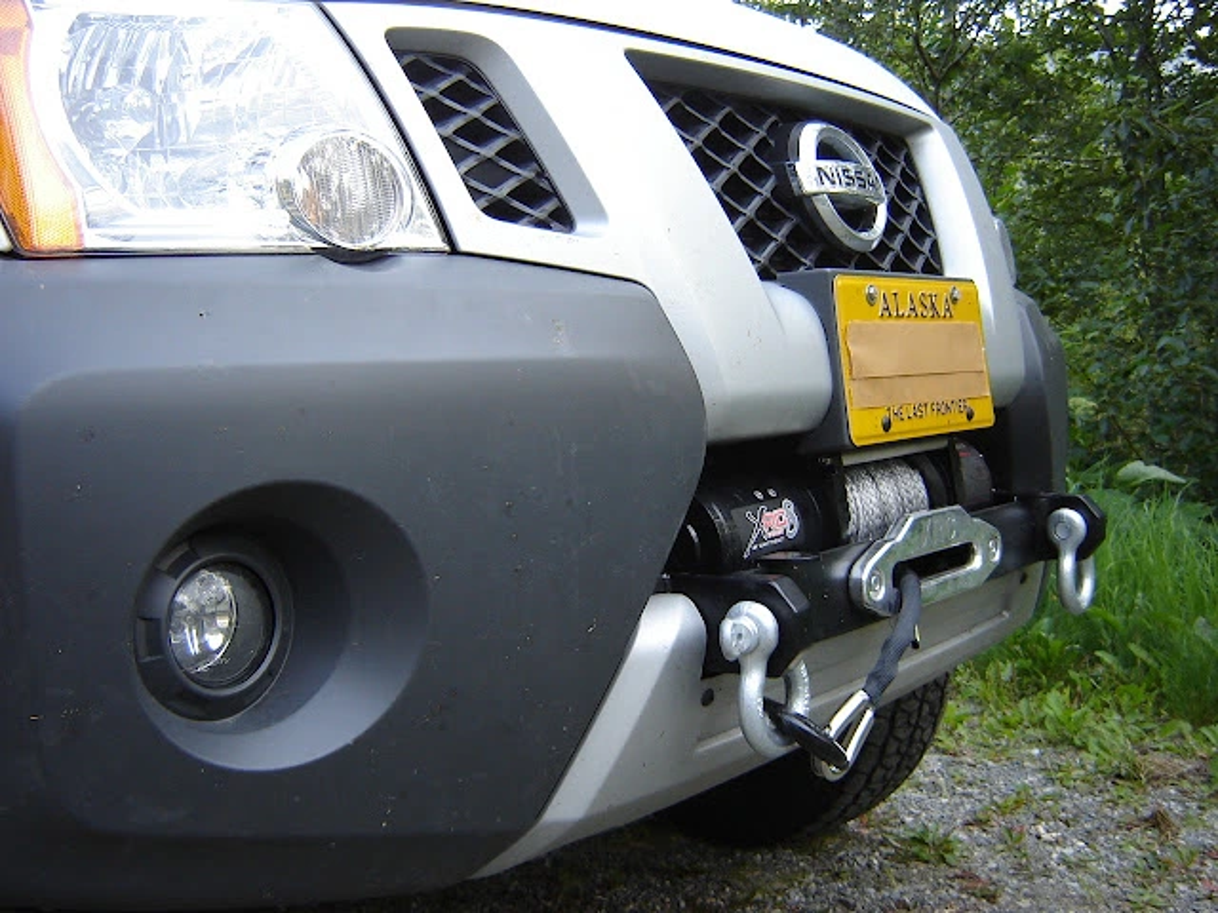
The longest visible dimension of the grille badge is 0.14 m.
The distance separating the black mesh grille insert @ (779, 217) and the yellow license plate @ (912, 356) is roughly 0.19 m.
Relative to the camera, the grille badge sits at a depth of 2.07 m.
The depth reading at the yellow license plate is 2.02 m.
